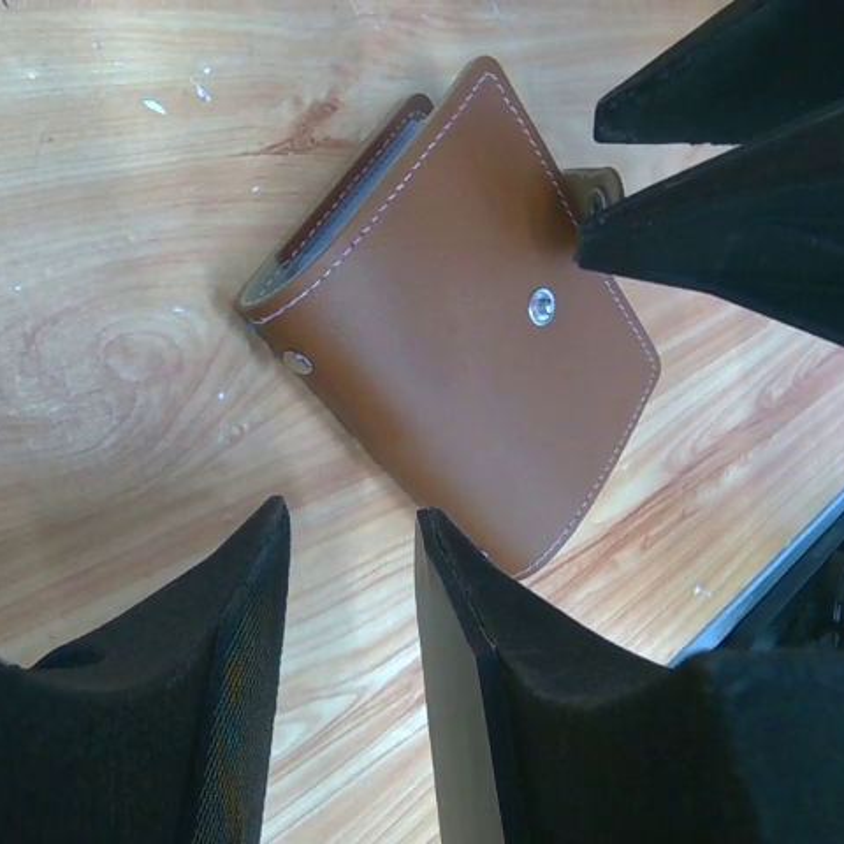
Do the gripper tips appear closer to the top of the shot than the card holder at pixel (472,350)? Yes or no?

No

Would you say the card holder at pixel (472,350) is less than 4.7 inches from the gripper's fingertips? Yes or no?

Yes

